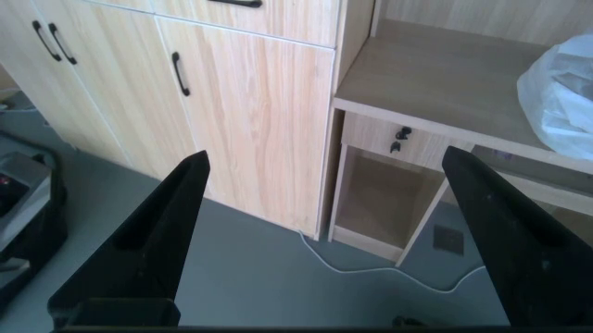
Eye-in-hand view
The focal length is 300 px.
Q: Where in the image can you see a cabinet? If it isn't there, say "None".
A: <259, 102>
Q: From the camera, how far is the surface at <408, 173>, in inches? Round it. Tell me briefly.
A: About 43 inches from the camera.
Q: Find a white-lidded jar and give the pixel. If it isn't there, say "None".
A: None
